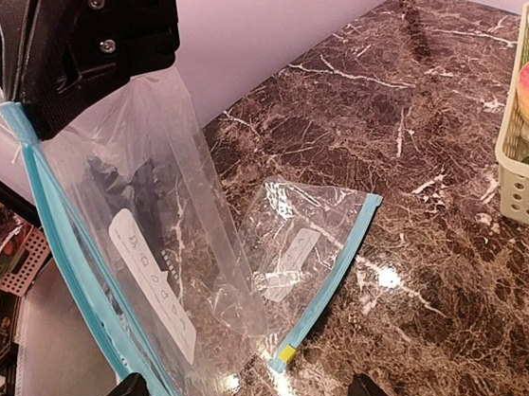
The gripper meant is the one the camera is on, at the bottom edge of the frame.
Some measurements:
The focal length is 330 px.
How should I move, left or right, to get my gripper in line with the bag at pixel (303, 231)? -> right
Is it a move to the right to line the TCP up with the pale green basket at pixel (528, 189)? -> yes
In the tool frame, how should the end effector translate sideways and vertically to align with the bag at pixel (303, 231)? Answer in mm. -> 60 millimeters right, 66 millimeters down
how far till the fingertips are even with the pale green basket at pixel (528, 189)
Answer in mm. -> 111 millimeters
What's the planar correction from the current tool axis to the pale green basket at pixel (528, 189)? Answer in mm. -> 208 millimeters right, 37 millimeters up
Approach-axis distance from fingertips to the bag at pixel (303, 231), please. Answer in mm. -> 251 millimeters
